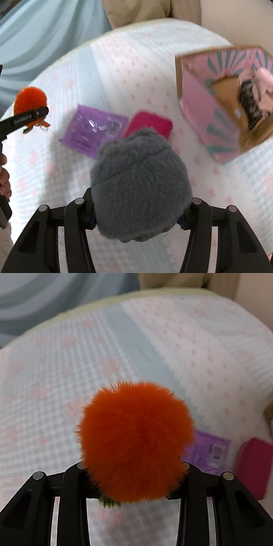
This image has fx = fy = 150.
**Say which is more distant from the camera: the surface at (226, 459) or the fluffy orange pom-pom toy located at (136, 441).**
The surface at (226, 459).

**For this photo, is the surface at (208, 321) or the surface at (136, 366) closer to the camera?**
The surface at (136, 366).

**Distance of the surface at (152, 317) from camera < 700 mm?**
Yes.

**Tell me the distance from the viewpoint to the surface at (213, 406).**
234 mm.

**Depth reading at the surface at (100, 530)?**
154 mm.

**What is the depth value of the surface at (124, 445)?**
61 mm.

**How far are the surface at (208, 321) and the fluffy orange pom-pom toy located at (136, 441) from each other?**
452 mm.

